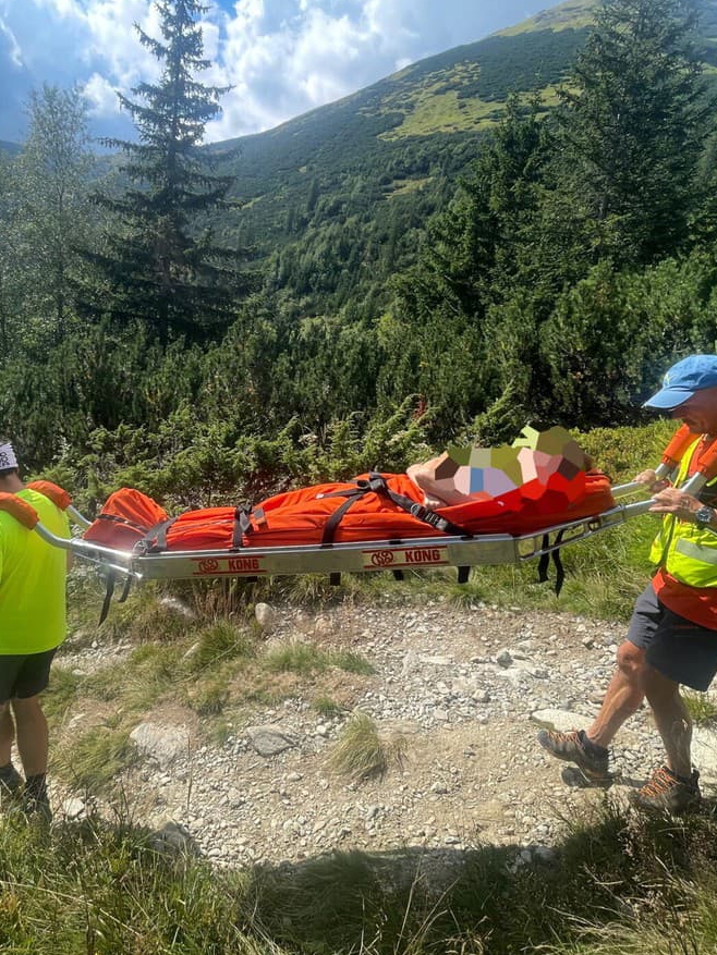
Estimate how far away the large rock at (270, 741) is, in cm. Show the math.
Edges: (246, 741), (296, 741)
Actual size ≈ 32.6 cm
Size in pixels = 296 - 246 = 50 px
Focal length ≈ 600 px
Depth = focal length * actual size / size in pixels = 600 * 32.6 / 50 = 391.2 cm
